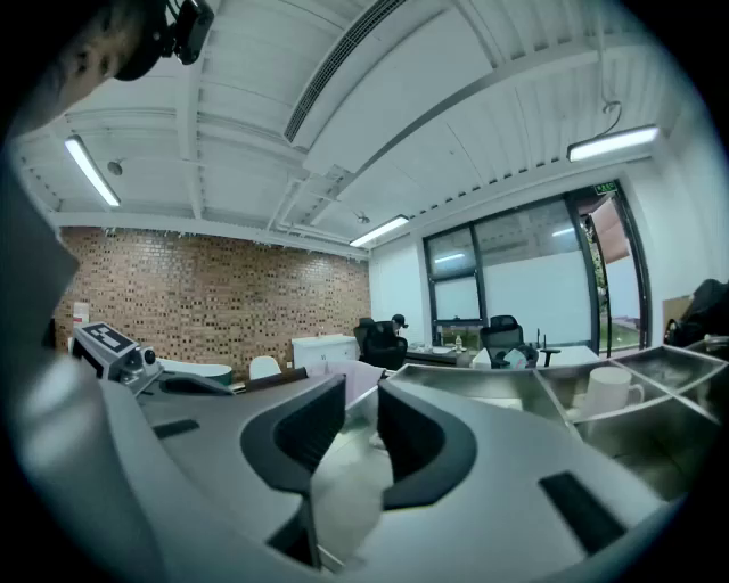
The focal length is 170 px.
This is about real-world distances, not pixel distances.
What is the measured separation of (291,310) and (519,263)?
12.609ft

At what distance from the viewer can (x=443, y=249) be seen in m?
3.026

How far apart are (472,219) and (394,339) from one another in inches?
98.28

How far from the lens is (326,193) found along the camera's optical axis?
7.369 feet

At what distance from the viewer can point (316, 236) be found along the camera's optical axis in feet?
10.394

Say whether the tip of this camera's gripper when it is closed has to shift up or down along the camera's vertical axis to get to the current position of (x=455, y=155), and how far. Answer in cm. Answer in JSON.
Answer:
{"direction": "up", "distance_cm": 166.2}

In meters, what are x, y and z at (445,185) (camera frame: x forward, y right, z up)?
(2.119, 1.201, 1.545)

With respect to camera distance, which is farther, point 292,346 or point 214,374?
point 292,346

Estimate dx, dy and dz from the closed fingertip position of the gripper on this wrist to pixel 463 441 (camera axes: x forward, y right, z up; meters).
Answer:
(-0.061, 0.044, -0.002)

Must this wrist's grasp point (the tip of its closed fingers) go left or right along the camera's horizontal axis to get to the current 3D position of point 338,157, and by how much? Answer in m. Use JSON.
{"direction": "left", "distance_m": 0.203}

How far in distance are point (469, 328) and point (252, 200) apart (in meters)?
4.029

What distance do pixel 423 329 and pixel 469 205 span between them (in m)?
2.198

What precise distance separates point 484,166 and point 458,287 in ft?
6.273

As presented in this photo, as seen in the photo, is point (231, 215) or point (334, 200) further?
point (231, 215)

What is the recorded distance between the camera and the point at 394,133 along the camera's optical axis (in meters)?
1.070

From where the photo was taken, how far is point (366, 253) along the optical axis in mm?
3968

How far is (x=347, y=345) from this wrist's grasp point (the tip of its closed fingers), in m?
3.167

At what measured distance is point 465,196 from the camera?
7.493 feet

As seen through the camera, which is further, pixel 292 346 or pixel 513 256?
pixel 292 346

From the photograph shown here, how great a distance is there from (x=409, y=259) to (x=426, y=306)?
964mm

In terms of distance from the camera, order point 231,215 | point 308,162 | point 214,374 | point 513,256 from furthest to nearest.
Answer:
point 231,215
point 513,256
point 214,374
point 308,162

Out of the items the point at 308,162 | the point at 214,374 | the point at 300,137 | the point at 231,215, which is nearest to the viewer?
the point at 300,137

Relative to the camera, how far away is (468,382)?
1.206ft

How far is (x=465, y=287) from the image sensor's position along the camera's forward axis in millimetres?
2687

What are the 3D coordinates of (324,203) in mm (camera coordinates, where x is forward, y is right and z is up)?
(2390, -578, 1330)

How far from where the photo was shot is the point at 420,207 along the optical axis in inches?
107.30

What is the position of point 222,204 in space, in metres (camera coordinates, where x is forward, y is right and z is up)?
(2.089, -2.187, 1.370)
